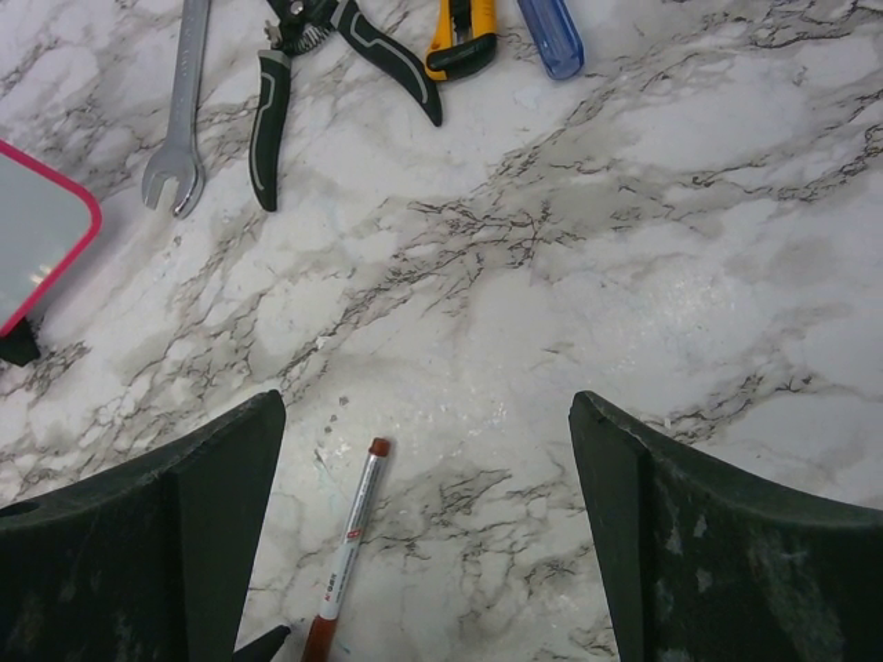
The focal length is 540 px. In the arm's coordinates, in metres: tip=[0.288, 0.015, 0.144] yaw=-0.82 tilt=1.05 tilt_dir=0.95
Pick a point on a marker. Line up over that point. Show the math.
Marker: at (323, 626)
Going straight down, the gripper lands at: (526, 409)
Error right in the image ≈ -0.118 m
Error up in the image ≈ -0.117 m
Image right, in the arm's axes = (cos(yaw), sin(yaw)) = (cos(-0.82), sin(-0.82)) = (0.682, -0.731)
Image up, in the arm's axes = (-sin(yaw), cos(yaw)) = (0.731, 0.682)
Move = error right * image right + error up * image up = -0.118 * (0.682, -0.731) + (-0.117) * (0.731, 0.682) = (-0.166, 0.006) m
Goal = tip + move = (0.288, 0.015) + (-0.166, 0.006) = (0.122, 0.021) m
Distance to move = sqrt((-0.166)^2 + 0.006^2) = 0.166 m
Already lined up (within 0.02 m)? 0.166 >= 0.02, so no
